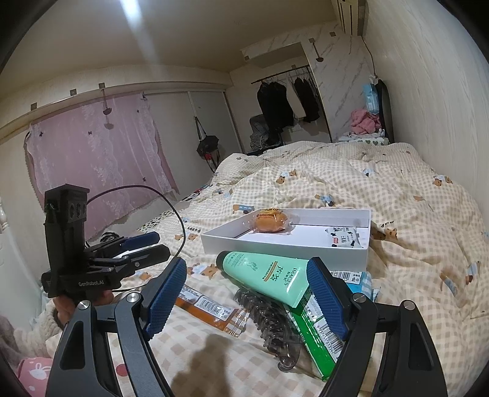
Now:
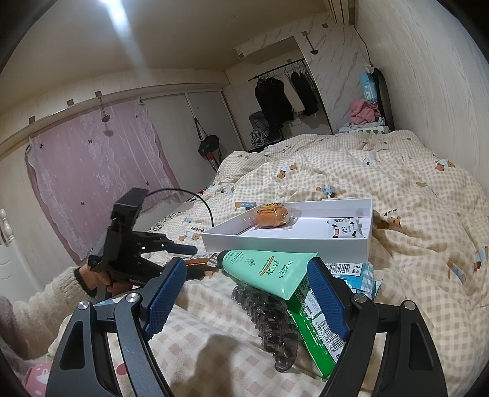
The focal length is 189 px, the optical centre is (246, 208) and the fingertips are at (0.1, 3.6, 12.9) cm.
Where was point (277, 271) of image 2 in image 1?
[282, 278]
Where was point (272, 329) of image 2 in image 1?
[276, 331]
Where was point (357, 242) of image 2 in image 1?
[356, 251]
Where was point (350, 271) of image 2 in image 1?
[350, 280]
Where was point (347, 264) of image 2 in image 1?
[347, 273]
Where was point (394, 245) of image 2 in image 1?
[390, 256]
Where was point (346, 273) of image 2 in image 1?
[346, 281]
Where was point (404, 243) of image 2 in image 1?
[400, 255]
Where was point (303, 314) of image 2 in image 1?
[305, 318]
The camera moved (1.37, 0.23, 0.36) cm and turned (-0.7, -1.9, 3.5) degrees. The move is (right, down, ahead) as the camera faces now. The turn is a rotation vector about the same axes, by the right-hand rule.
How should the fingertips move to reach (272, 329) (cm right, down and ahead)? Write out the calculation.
In image 1: (276, 331)
Lens distortion: too large to triangulate
Estimated depth ≈ 12.1 cm
Right of the camera ≈ 1.9 cm
Down from the camera ≈ 9.1 cm
Offset = (right, down, depth) - fingertips = (1.9, 9.1, 12.1) - (0.1, 3.6, 12.9) = (1.8, 5.5, -0.8) cm
Between the fingers? no
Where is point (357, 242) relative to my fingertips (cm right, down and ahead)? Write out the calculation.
In image 1: (356, 251)
Lens distortion: too large to triangulate
Estimated depth ≈ 16.5 cm
Right of the camera ≈ 11.2 cm
Down from the camera ≈ 3.4 cm
Offset = (right, down, depth) - fingertips = (11.2, 3.4, 16.5) - (0.1, 3.6, 12.9) = (11.1, -0.2, 3.6) cm
Between the fingers? no
